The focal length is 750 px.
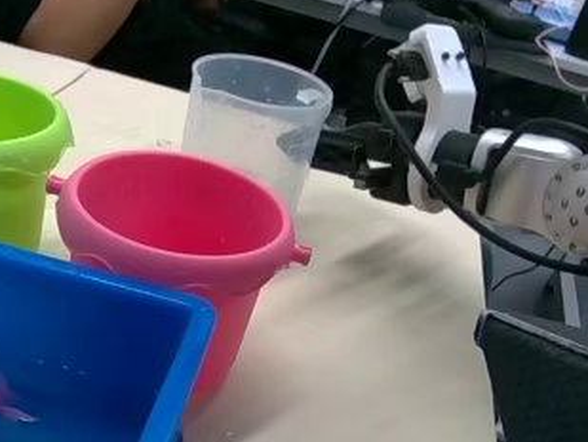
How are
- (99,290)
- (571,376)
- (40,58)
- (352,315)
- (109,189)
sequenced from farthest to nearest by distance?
1. (40,58)
2. (352,315)
3. (109,189)
4. (99,290)
5. (571,376)

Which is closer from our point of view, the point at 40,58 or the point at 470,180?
the point at 470,180

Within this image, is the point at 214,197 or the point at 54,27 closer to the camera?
the point at 214,197

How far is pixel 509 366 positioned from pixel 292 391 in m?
0.319

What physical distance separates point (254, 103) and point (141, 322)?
196 millimetres

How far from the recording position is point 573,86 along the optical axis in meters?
1.221

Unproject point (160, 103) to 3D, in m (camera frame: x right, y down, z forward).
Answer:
(-0.137, -0.117, 0.752)

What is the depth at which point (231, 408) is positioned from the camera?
0.381 meters

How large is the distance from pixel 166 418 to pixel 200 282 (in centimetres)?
8.5

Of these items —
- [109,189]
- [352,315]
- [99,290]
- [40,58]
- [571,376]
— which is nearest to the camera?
[571,376]

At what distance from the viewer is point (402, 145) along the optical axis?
51.3 centimetres

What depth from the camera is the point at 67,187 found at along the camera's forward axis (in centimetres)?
34.9

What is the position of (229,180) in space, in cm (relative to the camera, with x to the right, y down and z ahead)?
(-3.7, -2.2, 41.3)

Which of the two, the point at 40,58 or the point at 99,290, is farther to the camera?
the point at 40,58

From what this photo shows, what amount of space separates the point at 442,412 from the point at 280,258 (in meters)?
0.145

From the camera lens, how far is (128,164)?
396 millimetres

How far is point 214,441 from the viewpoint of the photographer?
0.357 metres

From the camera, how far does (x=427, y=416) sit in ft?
1.357

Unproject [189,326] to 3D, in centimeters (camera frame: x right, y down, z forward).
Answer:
(-4.3, 4.3, 29.9)

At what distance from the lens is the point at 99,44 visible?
37.71 inches

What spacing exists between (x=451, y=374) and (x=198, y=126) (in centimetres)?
22.2

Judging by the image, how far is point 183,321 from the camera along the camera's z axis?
0.310 m
